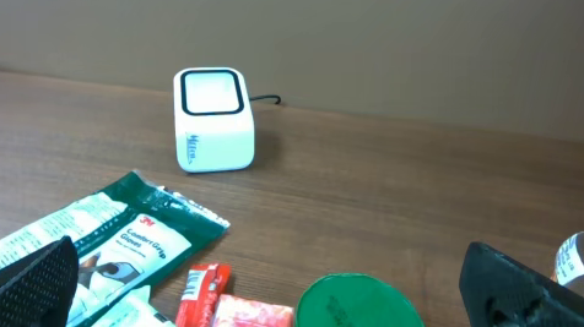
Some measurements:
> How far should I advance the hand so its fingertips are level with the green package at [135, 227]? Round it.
21 cm
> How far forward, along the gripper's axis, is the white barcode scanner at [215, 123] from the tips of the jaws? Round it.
33 cm
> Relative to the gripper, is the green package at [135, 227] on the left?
yes
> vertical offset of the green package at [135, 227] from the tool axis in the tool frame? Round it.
down: 17 cm
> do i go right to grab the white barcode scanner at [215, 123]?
no
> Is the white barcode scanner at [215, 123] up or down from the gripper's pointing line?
down
